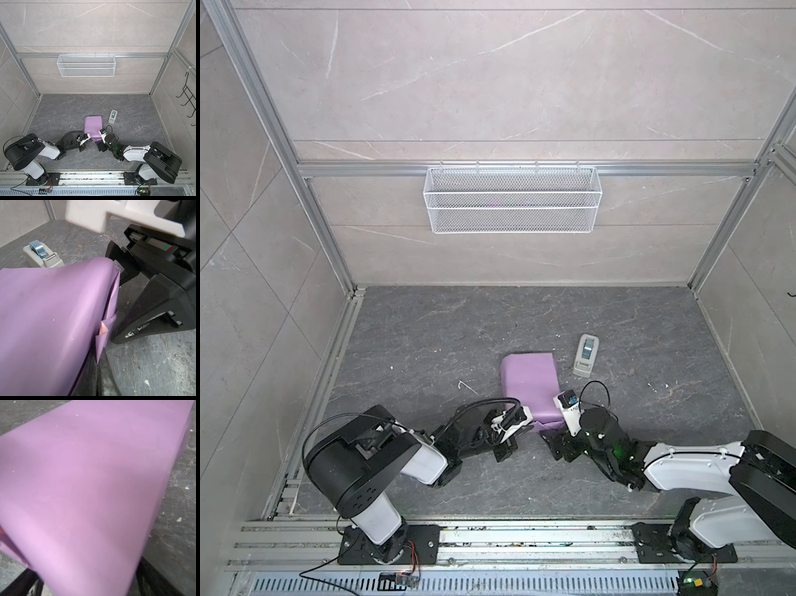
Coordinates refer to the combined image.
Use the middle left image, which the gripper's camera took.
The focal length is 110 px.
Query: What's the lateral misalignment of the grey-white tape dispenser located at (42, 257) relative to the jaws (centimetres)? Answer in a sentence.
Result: Lining my fingers up with the grey-white tape dispenser located at (42, 257) takes a sideways move of 13.6 cm left.
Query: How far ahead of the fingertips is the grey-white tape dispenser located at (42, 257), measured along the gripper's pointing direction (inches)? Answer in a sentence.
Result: In the pointing direction, the distance still to close between the jaws and the grey-white tape dispenser located at (42, 257) is 9.0 in.
